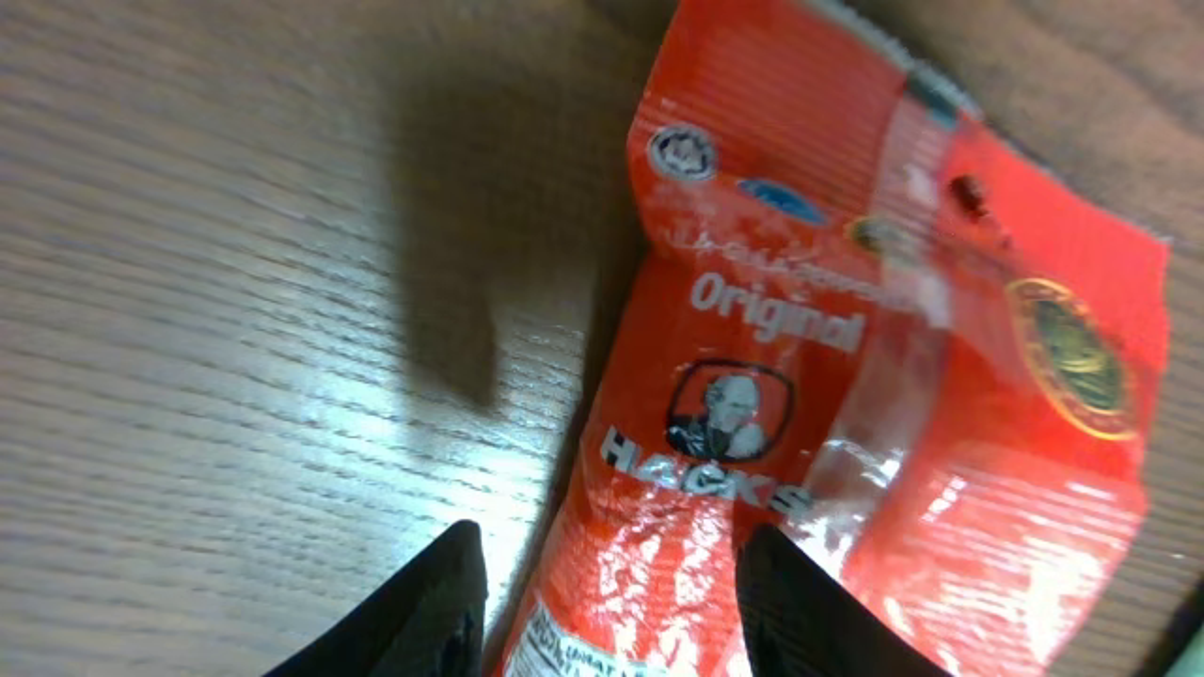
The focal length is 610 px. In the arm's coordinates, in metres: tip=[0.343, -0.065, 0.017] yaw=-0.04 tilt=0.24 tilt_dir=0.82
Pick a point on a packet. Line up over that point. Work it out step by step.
Packet: pixel (879, 388)
Going straight down, the gripper lands at: (598, 544)
Error right in the image: about 0.044 m
Error up in the image: about 0.025 m
Image right, in the arm's axes = (cos(yaw), sin(yaw)) = (cos(-0.04), sin(-0.04)) = (0.999, -0.040)
Image up, in the arm's axes = (-sin(yaw), cos(yaw)) = (0.040, 0.999)
Move = error right * image right + error up * image up = 0.044 * (0.999, -0.040) + 0.025 * (0.040, 0.999) = (0.045, 0.023) m
Goal = tip + move = (0.343, -0.065) + (0.045, 0.023) = (0.388, -0.042) m
Distance to move = sqrt(0.045^2 + 0.023^2) = 0.051 m
Already lined up (within 0.02 m)? 0.051 >= 0.02, so no
